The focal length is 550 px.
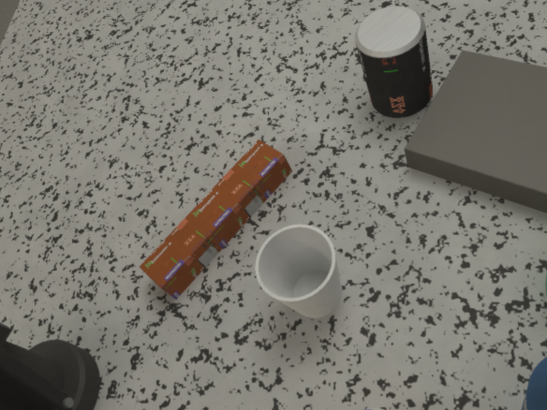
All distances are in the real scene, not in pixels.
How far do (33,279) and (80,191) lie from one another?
132 millimetres

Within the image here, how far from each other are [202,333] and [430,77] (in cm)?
38.3

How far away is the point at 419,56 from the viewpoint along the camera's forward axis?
573 mm

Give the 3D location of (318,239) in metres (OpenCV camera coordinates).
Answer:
(0.044, 0.033, 0.524)

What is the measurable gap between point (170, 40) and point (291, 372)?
565mm

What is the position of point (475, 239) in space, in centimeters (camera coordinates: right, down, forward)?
(20.2, 3.4, 54.5)

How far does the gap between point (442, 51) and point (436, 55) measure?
0.01m

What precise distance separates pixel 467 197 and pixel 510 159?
5.8 cm

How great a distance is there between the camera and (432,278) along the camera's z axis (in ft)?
1.77

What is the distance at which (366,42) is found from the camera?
574mm

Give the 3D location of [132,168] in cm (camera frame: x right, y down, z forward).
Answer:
(-19.2, -4.9, 75.0)

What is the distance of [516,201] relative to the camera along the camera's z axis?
0.55 metres

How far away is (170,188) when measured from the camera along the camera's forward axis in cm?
71.0

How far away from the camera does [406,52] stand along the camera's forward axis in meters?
0.56

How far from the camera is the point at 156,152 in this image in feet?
2.46

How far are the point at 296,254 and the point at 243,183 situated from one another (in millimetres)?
119

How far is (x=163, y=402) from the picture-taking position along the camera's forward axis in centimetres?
56.6

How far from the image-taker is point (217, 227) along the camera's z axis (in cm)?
61.1
